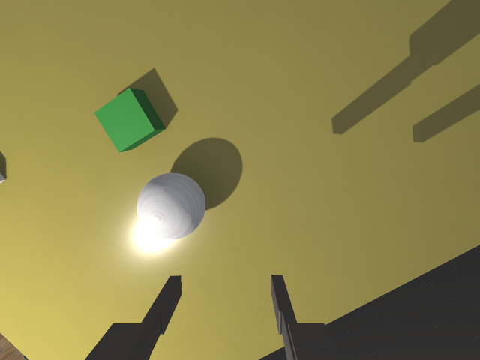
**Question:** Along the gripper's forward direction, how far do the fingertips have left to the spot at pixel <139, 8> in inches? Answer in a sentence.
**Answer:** In the pointing direction, the distance still to close between the jaws and the spot at pixel <139, 8> is 4.0 in.

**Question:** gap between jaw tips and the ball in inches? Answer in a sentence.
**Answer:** Distance from the claw tips to the ball is estimated at 3.5 in.

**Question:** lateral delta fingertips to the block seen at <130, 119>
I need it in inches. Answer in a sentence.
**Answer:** The TCP must translate sideways to align with the block seen at <130, 119>, by 4.0 in left.

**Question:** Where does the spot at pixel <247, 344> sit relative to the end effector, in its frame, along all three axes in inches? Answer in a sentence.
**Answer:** In the tool frame, the spot at pixel <247, 344> is offset from the fingertips by 0.6 in right, 6.5 in down and 5.8 in forward.

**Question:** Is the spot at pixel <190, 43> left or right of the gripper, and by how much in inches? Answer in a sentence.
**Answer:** Measured sideways from the fingers, the position of the spot at pixel <190, 43> is 1.6 in left.

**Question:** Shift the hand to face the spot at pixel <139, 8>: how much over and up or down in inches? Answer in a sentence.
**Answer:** In the wrist camera view, aligning the jaws with the spot at pixel <139, 8> takes a move of 3.6 in left and 8.8 in up.

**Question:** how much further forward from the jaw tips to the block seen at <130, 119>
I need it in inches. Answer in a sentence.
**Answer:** The fingertips would come level with the block seen at <130, 119> after a forward move of 3.7 in.

